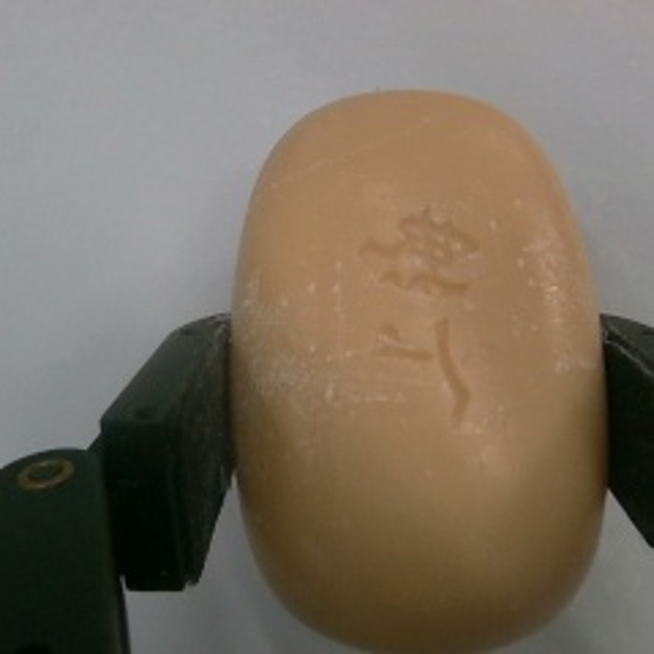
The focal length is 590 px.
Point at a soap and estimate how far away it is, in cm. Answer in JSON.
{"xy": [418, 382], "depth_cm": 7.7}
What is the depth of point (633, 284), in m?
0.135
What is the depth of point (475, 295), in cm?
8.1
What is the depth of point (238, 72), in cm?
15.3
